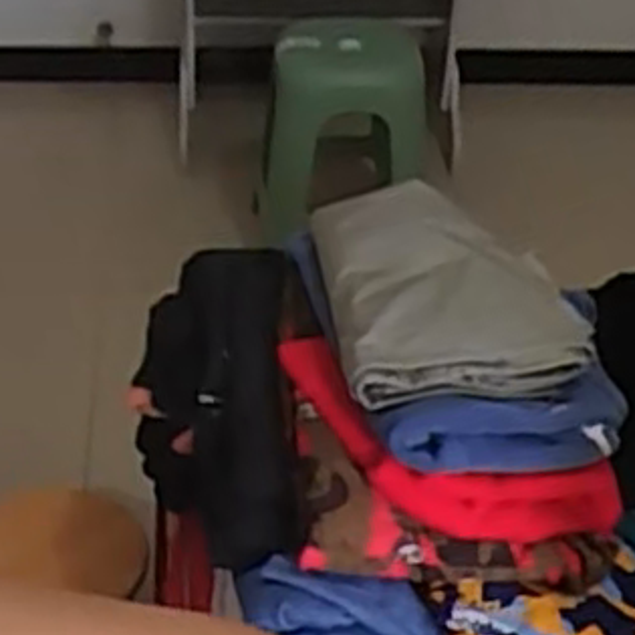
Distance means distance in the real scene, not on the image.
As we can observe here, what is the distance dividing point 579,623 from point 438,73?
190.8 centimetres

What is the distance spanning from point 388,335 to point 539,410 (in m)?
0.17

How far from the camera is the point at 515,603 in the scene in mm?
1218

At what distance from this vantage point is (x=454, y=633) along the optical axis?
1.18 m

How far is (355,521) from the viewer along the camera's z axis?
1.20 metres

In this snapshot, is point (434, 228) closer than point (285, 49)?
Yes

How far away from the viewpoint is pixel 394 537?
1.21 m

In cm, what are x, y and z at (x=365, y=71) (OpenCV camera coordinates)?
(8.9, -45.8, 239.5)

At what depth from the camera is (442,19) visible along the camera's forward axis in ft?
9.32

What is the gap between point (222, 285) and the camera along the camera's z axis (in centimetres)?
156.8

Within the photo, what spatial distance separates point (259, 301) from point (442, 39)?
153.6 centimetres

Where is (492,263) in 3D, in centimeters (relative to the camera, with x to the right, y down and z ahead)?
(18.6, -5.6, 134.0)

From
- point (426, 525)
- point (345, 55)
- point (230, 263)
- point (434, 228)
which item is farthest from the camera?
point (345, 55)

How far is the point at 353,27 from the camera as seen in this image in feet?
8.07

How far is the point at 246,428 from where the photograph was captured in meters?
1.38

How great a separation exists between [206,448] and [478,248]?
38.2 cm

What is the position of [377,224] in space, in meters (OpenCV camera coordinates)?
(0.065, -0.099, 1.360)

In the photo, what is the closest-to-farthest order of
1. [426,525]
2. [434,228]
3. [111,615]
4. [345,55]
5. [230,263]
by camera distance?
[111,615], [426,525], [434,228], [230,263], [345,55]

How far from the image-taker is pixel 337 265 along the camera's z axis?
4.420 ft

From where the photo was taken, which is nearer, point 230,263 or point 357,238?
point 357,238

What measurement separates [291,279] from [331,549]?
1.393ft

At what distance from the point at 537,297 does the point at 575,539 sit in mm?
257
